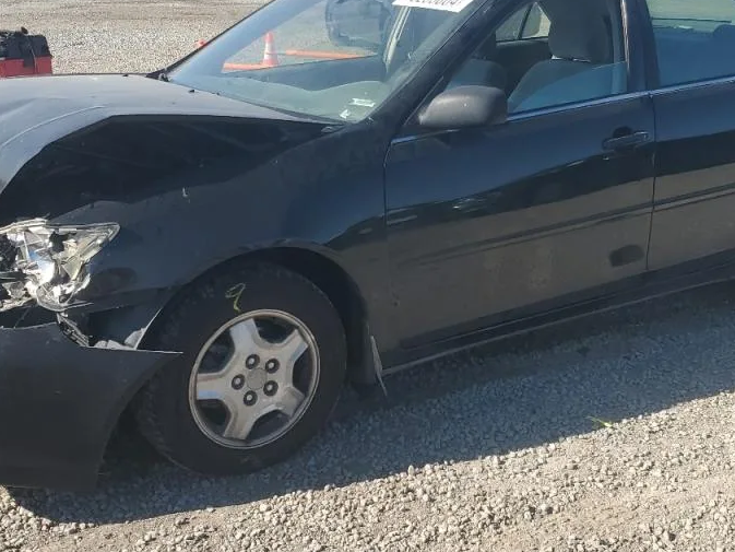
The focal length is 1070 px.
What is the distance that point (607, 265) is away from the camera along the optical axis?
13.7 feet

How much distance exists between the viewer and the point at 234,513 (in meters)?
3.31

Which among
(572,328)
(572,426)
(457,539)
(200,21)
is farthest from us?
(200,21)

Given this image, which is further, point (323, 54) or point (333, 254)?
point (323, 54)

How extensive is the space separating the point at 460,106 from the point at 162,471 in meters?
1.56

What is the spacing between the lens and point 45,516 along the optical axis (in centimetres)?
332

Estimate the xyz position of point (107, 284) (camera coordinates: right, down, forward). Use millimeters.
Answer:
(-745, 24, 3094)

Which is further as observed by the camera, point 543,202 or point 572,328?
point 572,328

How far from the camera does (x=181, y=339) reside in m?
3.20

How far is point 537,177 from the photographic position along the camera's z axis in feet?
12.6

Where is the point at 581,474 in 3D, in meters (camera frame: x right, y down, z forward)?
(0.71, 0.66, 3.53)

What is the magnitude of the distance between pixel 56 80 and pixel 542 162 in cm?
197

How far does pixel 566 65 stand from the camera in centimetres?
417

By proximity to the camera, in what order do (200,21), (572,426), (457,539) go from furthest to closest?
(200,21) → (572,426) → (457,539)

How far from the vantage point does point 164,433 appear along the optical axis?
10.8ft

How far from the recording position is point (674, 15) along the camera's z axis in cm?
441

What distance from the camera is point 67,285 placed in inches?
122

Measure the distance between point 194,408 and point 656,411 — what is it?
5.78 ft

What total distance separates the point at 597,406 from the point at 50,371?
6.66 ft

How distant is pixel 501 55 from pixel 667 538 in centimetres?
185

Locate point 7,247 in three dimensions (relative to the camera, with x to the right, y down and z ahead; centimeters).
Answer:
(-108, -9, 324)

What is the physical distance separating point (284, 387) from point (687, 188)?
6.31 feet

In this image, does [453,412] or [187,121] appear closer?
[187,121]
